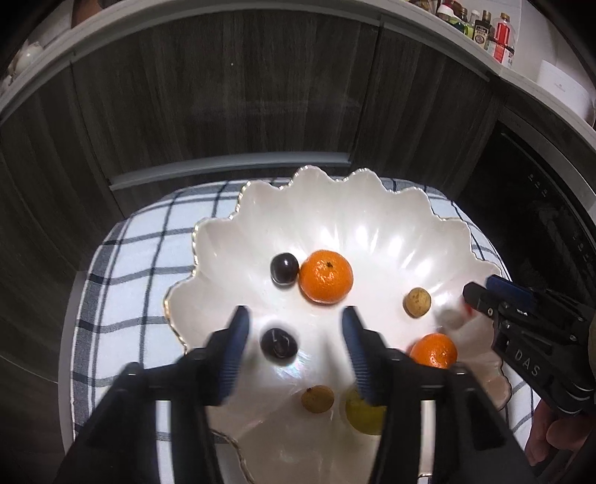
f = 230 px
what is distance between the scalloped white bowl near (398, 247) and the green fruit near (365, 417)
Use mm. Answer in JSON. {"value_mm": 178}
How much is the width of the blueberry near (284, 267)? Use mm. Answer in JSON. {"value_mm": 24}
farther from camera: the green fruit near (365, 417) or the blueberry near (284, 267)? Answer in JSON. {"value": "blueberry"}
